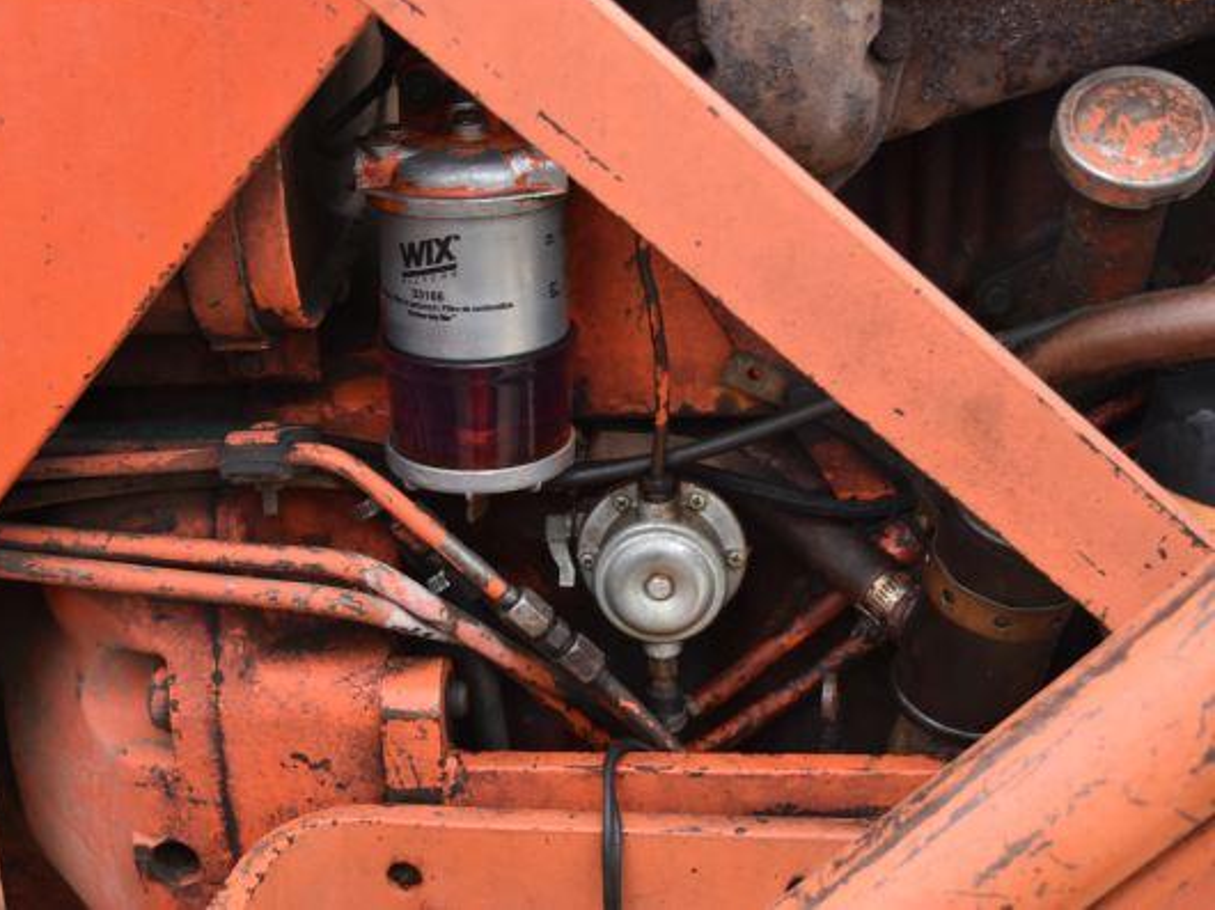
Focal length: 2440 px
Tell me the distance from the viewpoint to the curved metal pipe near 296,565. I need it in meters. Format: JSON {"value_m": 1.08}
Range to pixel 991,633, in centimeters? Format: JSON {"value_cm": 105}
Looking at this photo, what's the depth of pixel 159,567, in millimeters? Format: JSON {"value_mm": 1096}
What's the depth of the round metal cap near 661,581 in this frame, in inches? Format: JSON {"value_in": 43}
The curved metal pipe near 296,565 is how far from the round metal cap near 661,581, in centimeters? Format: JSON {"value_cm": 16}
